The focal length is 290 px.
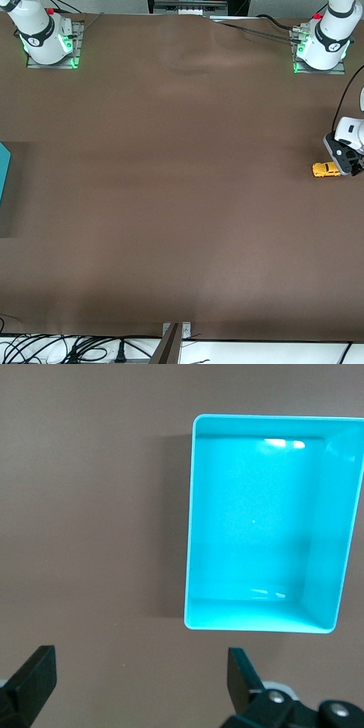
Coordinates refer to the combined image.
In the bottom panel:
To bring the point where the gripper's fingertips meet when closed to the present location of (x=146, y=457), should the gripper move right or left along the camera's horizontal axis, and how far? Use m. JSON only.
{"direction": "left", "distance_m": 0.040}

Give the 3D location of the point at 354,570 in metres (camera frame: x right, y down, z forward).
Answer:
(0.320, 0.046, 0.561)

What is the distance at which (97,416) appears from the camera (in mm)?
486

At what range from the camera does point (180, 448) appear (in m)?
0.503

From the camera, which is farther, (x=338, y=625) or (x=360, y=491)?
(x=338, y=625)

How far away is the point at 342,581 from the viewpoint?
453 millimetres

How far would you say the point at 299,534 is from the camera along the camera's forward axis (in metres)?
0.543

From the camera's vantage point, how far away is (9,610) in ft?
1.839

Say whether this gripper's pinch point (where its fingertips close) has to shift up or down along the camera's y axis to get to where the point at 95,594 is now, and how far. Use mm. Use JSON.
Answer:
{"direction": "down", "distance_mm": 34}

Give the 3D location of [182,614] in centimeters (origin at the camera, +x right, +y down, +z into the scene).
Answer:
(0.0, 13.4, 57.3)

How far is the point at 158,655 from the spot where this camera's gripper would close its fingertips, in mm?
460

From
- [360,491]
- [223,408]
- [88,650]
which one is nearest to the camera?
[223,408]

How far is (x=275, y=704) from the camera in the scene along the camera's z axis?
10.2cm

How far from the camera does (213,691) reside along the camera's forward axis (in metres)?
0.614

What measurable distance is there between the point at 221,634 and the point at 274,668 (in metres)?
0.135

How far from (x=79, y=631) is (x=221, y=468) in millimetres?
414

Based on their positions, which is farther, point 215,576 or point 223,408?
point 215,576

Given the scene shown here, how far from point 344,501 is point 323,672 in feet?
1.190

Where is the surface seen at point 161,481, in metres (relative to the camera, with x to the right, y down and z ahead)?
(-0.037, -0.112, 0.514)

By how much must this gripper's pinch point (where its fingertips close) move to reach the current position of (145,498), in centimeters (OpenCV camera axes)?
(-4.5, -14.5, 35.7)

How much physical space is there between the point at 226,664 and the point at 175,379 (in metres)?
0.537

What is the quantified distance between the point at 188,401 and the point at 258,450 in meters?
0.143

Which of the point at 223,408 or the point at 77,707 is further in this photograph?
the point at 77,707

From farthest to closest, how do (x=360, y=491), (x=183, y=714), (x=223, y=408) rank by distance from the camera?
(x=183, y=714)
(x=360, y=491)
(x=223, y=408)

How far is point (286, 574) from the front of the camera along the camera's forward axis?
0.559 m

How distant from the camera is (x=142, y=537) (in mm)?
535

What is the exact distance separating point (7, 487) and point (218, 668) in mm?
533
